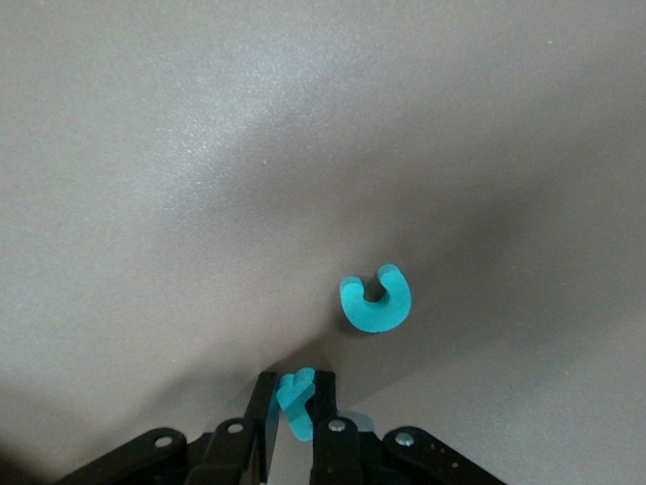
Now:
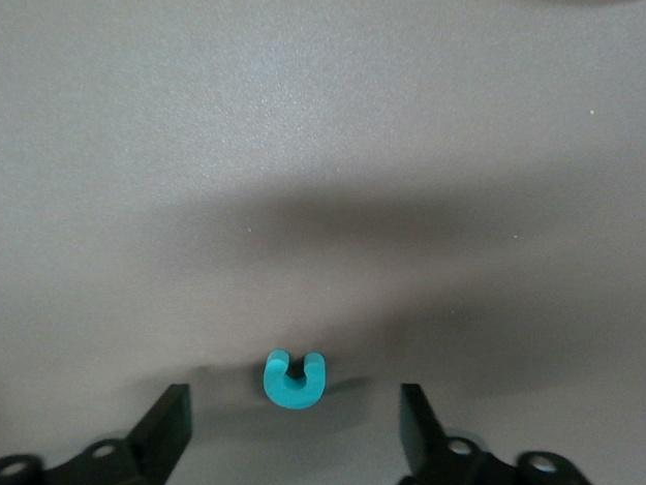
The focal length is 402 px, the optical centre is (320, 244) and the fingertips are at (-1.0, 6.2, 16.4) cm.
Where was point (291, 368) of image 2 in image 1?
[368, 291]
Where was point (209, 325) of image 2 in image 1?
[266, 280]
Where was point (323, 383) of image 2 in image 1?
[407, 289]
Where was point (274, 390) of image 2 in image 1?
[360, 318]
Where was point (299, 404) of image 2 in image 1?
[393, 322]
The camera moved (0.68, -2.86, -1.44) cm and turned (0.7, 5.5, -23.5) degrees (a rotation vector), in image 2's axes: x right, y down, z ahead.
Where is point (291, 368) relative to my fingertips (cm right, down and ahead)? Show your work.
Same point in image 1: (368, 291)
Lens distortion: small
Corrected for the turn = (368, 291) rotated by (-0.7, -5.5, 23.5) degrees = (307, 303)
Shift in y = 303 − 368 = -65 px
Pixels from centre = 303 − 244 = 59 px
Depth = (focal length × move down − pixels from centre × move ahead) ÷ shift = (402 × (-2.86) − 59 × (-1.44)) ÷ (-65) = (-1149.72 − (-84.96)) ÷ (-65) = -1064.76 ÷ (-65) = 16.4 cm
Right of the camera = (x − centre x) × depth ÷ focal length = (291 − 320) × 16.4 ÷ 402 = -1.2 cm
Down from the camera = (y − centre y) × depth ÷ focal length = (368 − 244) × 16.4 ÷ 402 = 5.1 cm
Offset = (right, down, depth) − fingertips = (-1.2, 5.1, 16.4) − (-1.0, 6.2, 16.4) = (-0.2, -1.1, 0.0) cm
Is that point where the fingertips would close? maybe
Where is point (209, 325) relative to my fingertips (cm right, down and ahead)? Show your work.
Same point in image 1: (266, 280)
Lens distortion: small
Corrected for the turn = (266, 280) rotated by (-0.7, -5.5, 23.5) degrees = (216, 253)
Shift in y = 253 − 325 = -72 px
Pixels from centre = 253 − 244 = 9 px
Depth = (focal length × move down − pixels from centre × move ahead) ÷ shift = (402 × (-2.86) − 9 × (-1.44)) ÷ (-72) = (-1149.72 − (-12.96)) ÷ (-72) = -1136.76 ÷ (-72) = 15.8 cm
Right of the camera = (x − centre x) × depth ÷ focal length = (209 − 320) × 15.8 ÷ 402 = -4.4 cm
Down from the camera = (y − centre y) × depth ÷ focal length = (325 − 244) × 15.8 ÷ 402 = 3.2 cm
Offset = (right, down, depth) − fingertips = (-4.4, 3.2, 15.8) − (-1.0, 6.2, 16.4) = (-3.4, -3.0, -0.6) cm
Is that point where the fingertips would close? no
